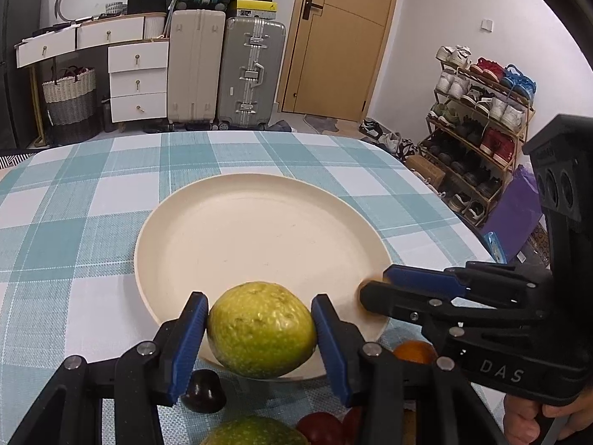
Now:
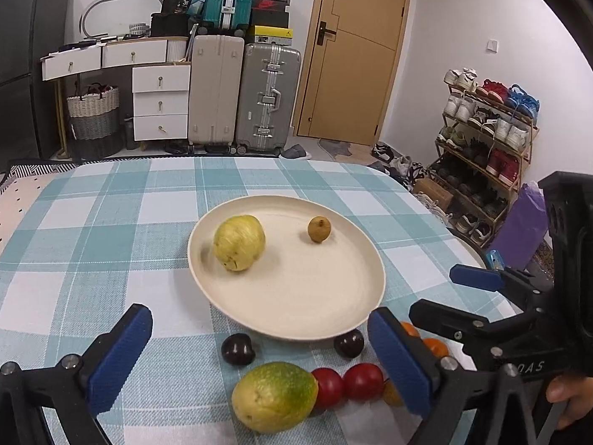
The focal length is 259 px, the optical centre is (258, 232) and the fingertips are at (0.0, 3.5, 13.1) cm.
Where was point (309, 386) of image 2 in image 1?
out of view
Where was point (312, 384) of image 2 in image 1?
out of view
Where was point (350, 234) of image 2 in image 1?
[345, 219]
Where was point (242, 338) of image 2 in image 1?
[206, 378]
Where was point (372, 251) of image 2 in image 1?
[376, 240]
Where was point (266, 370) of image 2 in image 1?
[236, 441]
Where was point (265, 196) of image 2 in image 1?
[241, 175]
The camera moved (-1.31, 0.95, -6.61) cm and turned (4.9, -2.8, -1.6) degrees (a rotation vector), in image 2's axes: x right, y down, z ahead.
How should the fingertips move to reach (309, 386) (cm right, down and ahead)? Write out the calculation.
Same point in image 1: out of view, so can't triangulate
Depth by eye ≈ 14.0 cm
Right of the camera ≈ 3.2 cm
Down from the camera ≈ 9.7 cm
From the fingertips = (right, down, depth) - fingertips = (3.2, 9.7, 14.0) - (0.0, 3.5, 13.1) = (3.2, 6.2, 0.9) cm
If I closed now, would that point be between the fingertips? no
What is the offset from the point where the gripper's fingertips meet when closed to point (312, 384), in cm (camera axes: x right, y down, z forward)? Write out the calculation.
Same point in image 1: out of view, so can't triangulate
Depth by eye ≈ 14.2 cm
Right of the camera ≈ 3.4 cm
Down from the camera ≈ 9.7 cm
From the fingertips = (right, down, depth) - fingertips = (3.4, 9.7, 14.2) - (0.0, 3.5, 13.1) = (3.4, 6.2, 1.1) cm
If I closed now, would that point be between the fingertips? no
